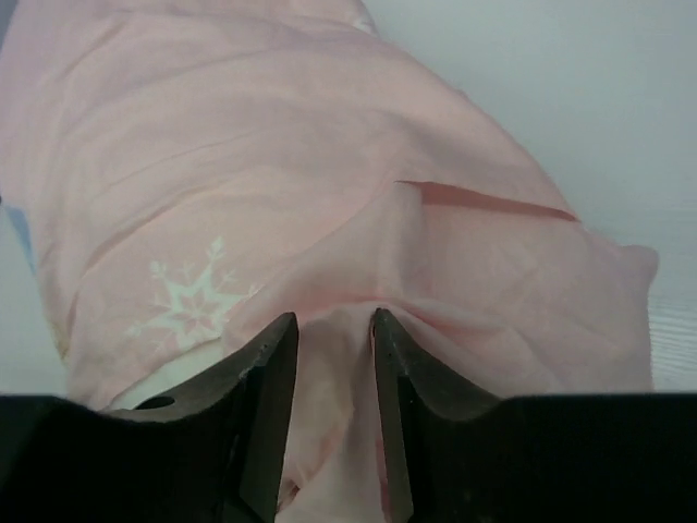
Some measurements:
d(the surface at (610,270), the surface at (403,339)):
0.115 m.
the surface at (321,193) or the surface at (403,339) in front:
The surface at (403,339).
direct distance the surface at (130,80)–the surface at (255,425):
0.235 m.
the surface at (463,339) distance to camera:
0.163 m.
